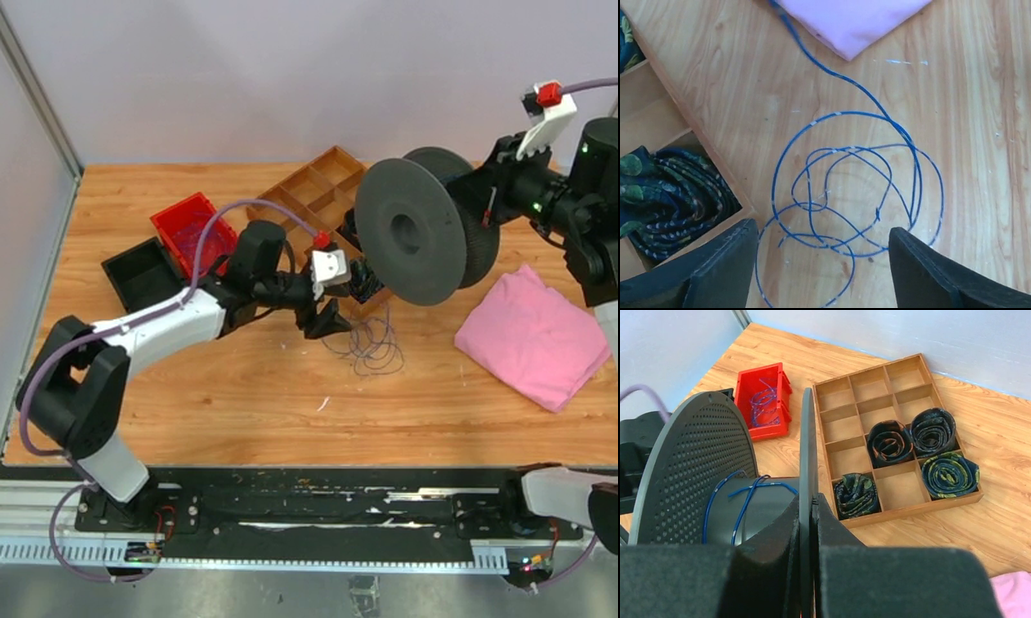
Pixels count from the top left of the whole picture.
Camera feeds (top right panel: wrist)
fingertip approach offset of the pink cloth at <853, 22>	0.253 metres
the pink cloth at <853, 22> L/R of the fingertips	right
